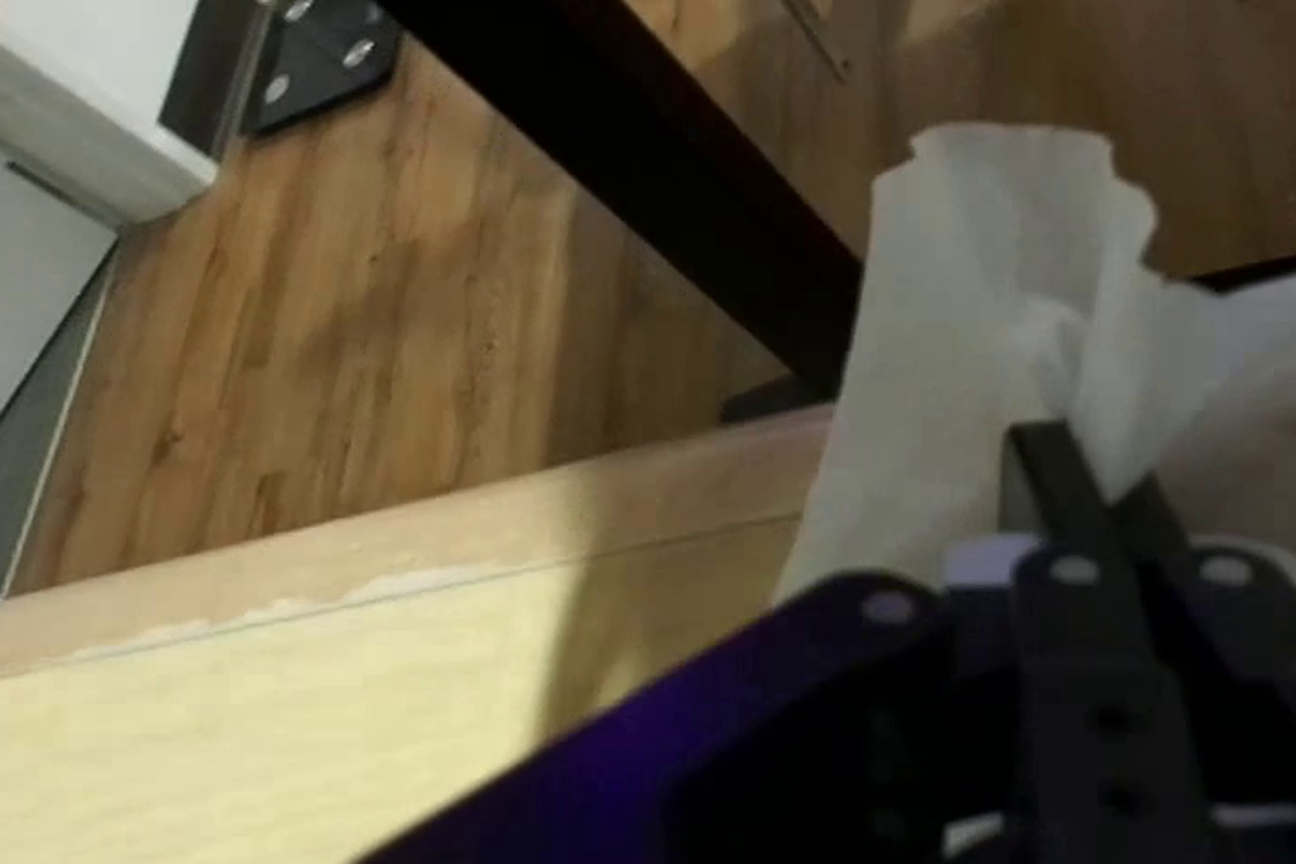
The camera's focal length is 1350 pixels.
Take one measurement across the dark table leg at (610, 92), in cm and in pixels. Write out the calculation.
Physical size ≈ 8.7 cm
Endpoints: (549, 154), (661, 42)
Size in the image = sqrt((661 - 549)^2 + (154 - 42)^2) = 158 px
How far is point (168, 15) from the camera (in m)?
1.944
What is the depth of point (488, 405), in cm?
142.1
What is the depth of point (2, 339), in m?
1.844
